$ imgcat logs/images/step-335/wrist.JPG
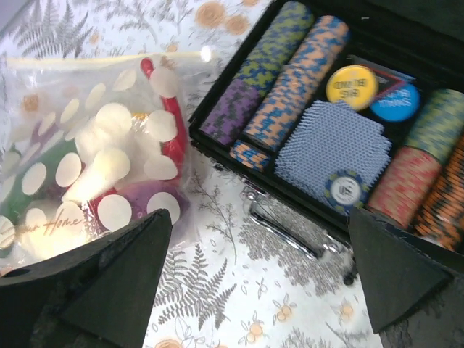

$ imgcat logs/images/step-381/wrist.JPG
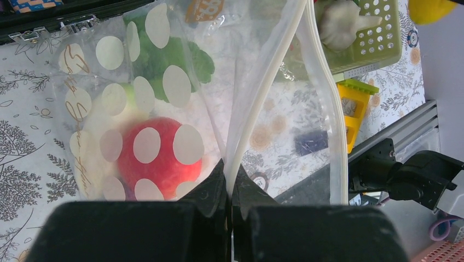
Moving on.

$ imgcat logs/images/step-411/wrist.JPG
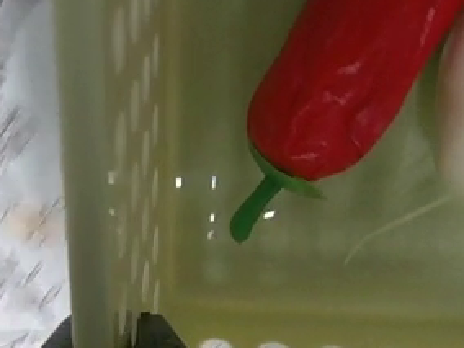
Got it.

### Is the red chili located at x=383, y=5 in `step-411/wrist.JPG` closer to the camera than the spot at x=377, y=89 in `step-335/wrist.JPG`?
Yes

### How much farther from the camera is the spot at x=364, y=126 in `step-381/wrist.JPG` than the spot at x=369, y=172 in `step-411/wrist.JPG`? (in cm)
29.5cm

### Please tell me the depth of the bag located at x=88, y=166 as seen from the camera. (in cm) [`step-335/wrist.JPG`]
~27.3cm

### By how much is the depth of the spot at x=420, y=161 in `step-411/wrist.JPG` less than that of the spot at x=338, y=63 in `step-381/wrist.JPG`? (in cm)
23.2cm

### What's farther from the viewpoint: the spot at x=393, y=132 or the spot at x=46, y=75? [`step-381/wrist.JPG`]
The spot at x=393, y=132

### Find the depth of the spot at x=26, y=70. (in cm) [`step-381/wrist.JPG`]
~24.0cm

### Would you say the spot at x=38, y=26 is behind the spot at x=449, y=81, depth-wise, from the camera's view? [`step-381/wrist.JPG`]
No

